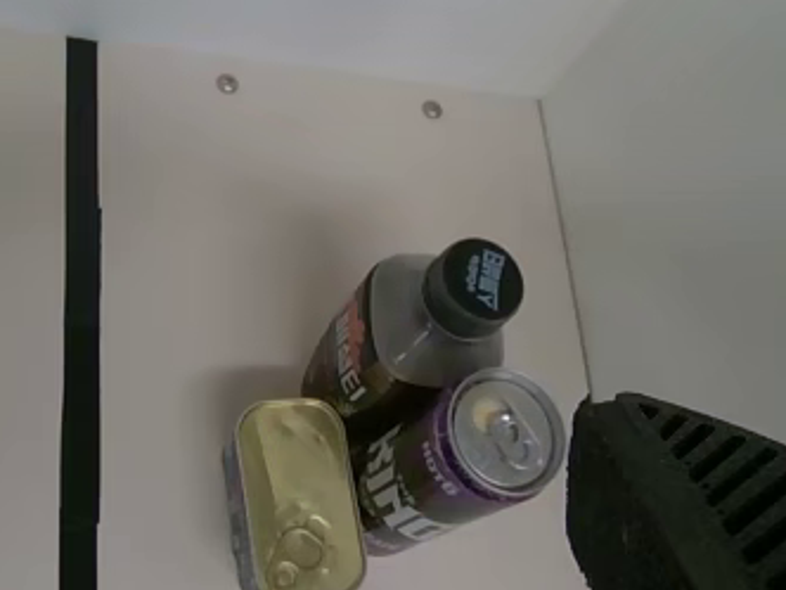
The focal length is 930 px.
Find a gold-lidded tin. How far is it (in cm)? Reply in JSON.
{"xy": [290, 494], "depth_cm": 45.1}
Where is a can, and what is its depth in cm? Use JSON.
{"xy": [486, 449], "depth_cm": 37.8}
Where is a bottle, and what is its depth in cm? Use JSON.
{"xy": [422, 323], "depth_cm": 40.4}
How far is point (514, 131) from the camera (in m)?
0.640
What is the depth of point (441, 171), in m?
0.608
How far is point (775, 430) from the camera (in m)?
0.449
